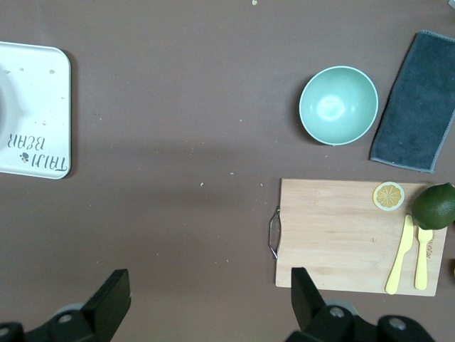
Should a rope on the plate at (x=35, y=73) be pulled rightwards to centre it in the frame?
yes
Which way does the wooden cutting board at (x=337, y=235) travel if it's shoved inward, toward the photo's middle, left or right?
left
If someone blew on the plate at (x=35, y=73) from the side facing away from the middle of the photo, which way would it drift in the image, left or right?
right
